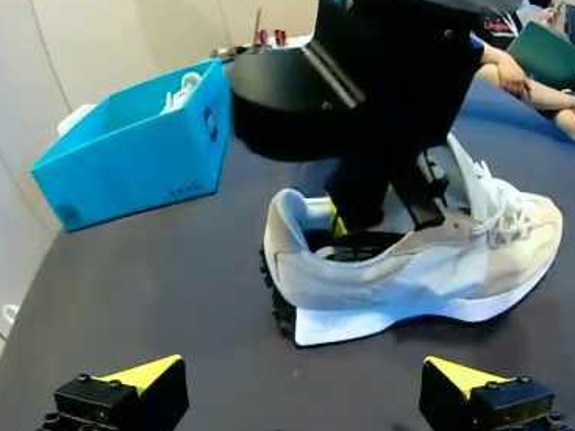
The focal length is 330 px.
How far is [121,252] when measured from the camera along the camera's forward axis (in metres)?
0.424

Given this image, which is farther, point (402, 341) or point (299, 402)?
point (402, 341)

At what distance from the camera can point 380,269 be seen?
0.684 feet

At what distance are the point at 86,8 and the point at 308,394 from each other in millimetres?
2772

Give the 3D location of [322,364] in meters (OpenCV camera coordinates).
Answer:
(0.028, 0.120, 0.247)

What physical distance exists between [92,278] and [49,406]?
190mm

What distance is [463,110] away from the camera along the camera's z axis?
1.850 ft

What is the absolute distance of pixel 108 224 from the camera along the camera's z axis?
0.491 metres

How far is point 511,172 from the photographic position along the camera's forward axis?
0.388m

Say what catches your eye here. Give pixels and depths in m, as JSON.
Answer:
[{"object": "shoe", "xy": [435, 267], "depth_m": 0.211}]

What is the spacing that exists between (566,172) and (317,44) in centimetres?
45.1

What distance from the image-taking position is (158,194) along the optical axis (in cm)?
47.5

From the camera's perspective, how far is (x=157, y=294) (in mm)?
345

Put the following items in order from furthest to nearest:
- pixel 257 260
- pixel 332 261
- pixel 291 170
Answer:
1. pixel 291 170
2. pixel 257 260
3. pixel 332 261

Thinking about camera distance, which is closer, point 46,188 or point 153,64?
point 46,188

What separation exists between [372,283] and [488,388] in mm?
148

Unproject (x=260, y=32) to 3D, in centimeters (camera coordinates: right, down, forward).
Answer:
(-17.5, -110.1, 176.2)

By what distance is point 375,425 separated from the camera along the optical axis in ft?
0.648
